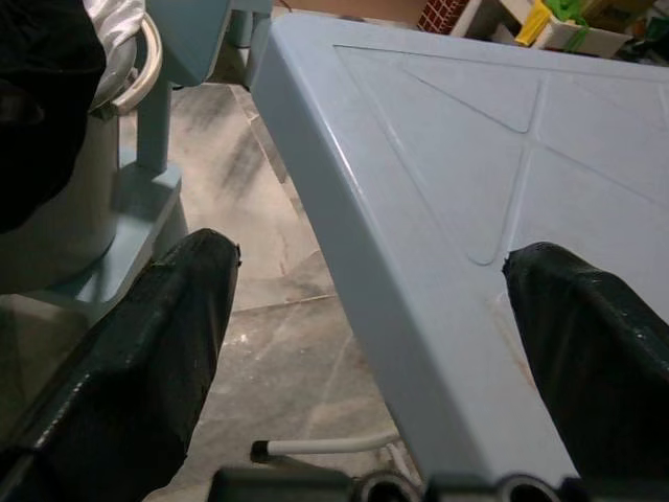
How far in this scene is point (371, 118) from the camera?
0.20 metres

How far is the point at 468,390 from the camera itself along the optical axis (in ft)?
0.43

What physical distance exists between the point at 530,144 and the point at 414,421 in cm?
17.3

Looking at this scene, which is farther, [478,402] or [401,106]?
[401,106]

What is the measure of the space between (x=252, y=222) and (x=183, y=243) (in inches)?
38.53

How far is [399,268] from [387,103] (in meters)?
0.09

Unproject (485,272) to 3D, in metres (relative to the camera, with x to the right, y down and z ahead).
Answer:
(0.059, 0.010, 0.166)

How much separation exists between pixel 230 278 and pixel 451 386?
7.9cm

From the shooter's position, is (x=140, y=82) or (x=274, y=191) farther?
(x=274, y=191)

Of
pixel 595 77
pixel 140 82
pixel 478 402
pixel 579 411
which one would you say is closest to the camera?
pixel 579 411

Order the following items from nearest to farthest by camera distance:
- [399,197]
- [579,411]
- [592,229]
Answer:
[579,411] < [399,197] < [592,229]

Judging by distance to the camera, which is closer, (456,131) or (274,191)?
(456,131)

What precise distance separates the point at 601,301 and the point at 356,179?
0.373 feet

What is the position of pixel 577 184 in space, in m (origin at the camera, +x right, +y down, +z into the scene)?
(0.125, -0.032, 0.218)

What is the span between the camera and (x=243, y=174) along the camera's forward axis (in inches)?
44.41

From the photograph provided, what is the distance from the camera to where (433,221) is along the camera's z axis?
0.568 feet

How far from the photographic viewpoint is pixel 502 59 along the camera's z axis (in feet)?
0.94

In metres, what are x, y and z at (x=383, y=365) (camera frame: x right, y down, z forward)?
(0.018, 0.044, 0.159)

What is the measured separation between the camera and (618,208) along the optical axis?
0.22 metres

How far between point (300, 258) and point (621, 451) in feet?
3.21

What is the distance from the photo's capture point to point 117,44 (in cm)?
39.3

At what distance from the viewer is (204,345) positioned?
0.258 ft

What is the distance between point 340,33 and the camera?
0.23 meters
